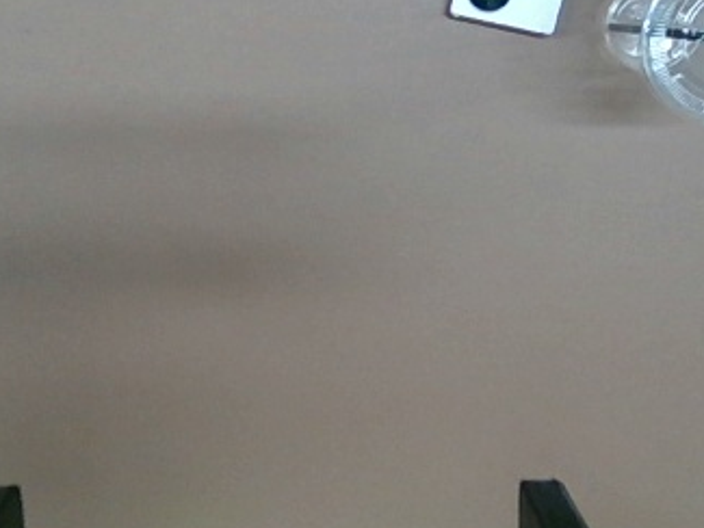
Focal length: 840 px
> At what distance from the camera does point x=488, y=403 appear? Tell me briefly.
26.6 inches.
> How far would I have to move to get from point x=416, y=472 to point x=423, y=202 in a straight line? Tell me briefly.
Just about 8.9 inches.
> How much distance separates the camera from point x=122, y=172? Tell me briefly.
Looks like 24.4 inches.
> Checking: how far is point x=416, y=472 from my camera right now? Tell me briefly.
Somewhere near 27.4 inches.
